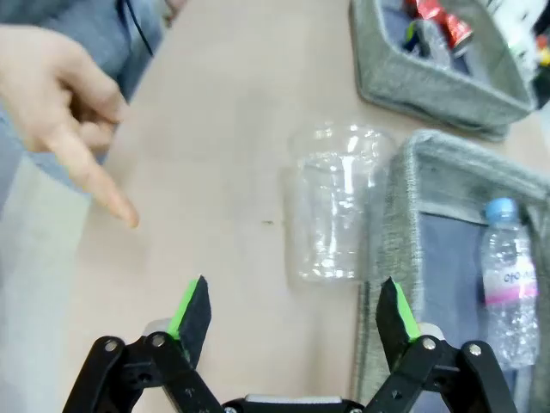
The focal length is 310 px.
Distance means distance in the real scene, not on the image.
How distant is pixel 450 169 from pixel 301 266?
0.161 m

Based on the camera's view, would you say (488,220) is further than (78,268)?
Yes

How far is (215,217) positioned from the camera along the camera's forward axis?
266 millimetres

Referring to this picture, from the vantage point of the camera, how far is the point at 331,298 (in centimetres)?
25.1

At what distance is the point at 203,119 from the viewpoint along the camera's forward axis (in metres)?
0.302

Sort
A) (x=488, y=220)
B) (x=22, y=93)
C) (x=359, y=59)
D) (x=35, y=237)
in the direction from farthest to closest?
(x=35, y=237) > (x=359, y=59) > (x=488, y=220) > (x=22, y=93)

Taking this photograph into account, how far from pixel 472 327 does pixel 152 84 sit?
421 millimetres

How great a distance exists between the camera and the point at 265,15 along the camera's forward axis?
1.247ft

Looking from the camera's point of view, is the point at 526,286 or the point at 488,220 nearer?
the point at 526,286

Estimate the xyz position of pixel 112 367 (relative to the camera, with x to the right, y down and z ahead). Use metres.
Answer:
(-0.052, 0.049, 0.080)

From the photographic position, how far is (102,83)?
184 mm

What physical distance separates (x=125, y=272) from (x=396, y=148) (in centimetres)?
29.1

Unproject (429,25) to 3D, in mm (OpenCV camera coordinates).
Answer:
(203, -250, 333)

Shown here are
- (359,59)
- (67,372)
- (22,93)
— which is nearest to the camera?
(22,93)

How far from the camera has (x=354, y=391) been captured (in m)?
0.221

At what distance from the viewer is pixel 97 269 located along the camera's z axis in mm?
239

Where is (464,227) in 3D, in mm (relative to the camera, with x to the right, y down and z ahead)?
(189, 17, 278)

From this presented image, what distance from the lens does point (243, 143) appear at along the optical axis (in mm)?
295

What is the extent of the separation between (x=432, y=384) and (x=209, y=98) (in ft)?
1.031

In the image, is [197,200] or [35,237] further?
[35,237]

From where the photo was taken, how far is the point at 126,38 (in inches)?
14.27

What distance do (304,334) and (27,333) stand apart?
4.460 feet

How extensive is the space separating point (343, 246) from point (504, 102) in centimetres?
24.8
